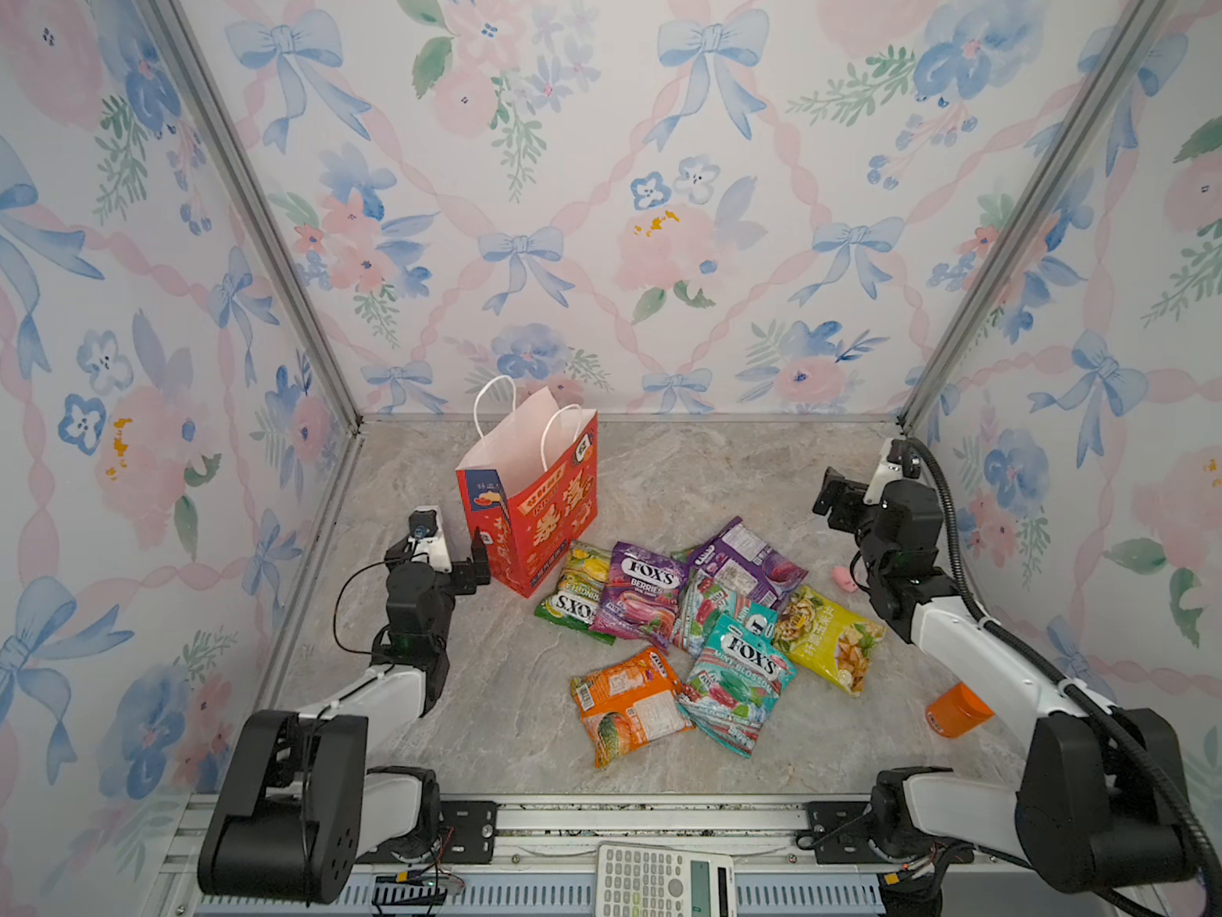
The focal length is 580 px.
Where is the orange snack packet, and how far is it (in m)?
(626, 703), 0.833 m
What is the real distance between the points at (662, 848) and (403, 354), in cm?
94.7
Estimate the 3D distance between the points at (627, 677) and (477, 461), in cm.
38.3
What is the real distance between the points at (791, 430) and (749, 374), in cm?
15.0
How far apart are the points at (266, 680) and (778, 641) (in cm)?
81.3
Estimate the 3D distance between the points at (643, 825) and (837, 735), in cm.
30.5
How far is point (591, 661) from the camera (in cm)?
90.3
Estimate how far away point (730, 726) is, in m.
0.818
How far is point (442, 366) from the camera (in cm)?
117.2
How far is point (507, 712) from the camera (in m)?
0.854
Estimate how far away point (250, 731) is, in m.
0.452
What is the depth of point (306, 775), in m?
0.475
